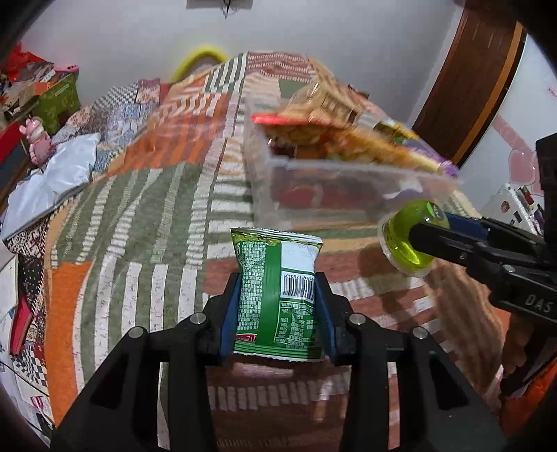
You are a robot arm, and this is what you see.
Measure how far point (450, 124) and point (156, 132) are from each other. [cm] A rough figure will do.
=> Just about 229cm.
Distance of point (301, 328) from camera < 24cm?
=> Yes.
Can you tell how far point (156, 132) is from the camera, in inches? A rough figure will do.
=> I'd say 11in.
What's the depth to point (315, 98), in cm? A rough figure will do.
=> Around 20cm.
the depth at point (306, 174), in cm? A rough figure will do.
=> Somewhere near 14cm.
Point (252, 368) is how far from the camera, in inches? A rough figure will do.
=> Point (252, 368) sits about 5in away.
